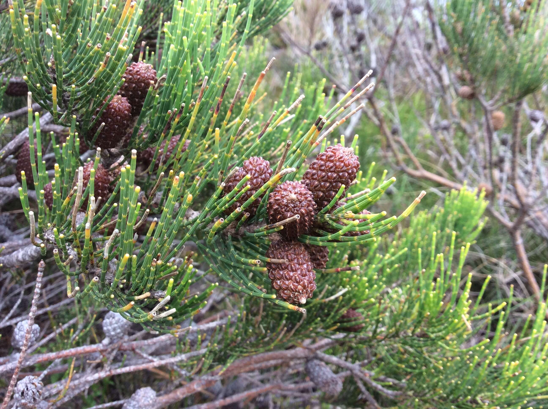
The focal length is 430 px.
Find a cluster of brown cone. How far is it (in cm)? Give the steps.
Location: (302, 212)
Opposite edges: (281, 298), (327, 147)
Apparent span = √((327 - 281)² + (298 - 147)²) = 158 px
Real span ≈ 6.3 cm
Depth = focal length × real span / apparent span = 430 × 6.3 / 158 = 17.1 cm
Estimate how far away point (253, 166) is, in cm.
17.3
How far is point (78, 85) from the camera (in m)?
0.18
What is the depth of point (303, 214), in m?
0.17
